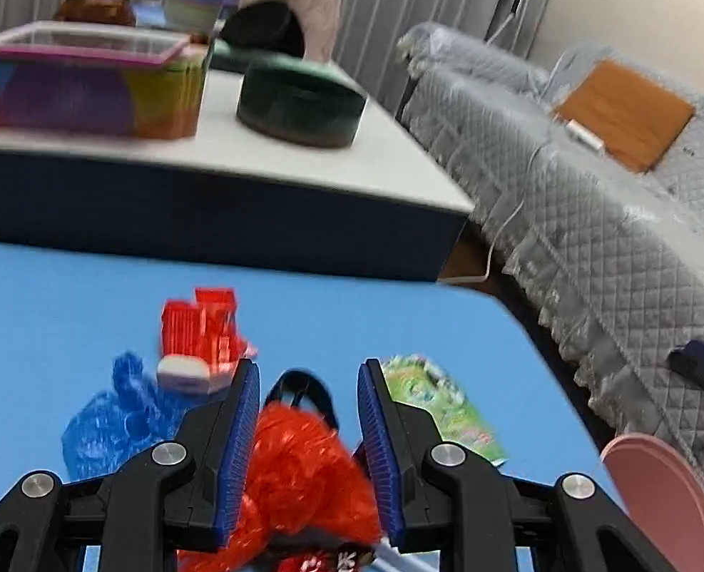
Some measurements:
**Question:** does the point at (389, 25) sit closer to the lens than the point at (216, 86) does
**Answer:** No

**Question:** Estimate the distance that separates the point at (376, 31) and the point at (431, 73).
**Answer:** 2.1 ft

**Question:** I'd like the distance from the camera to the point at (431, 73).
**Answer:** 5.2 ft

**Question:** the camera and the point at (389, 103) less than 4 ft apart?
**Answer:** No

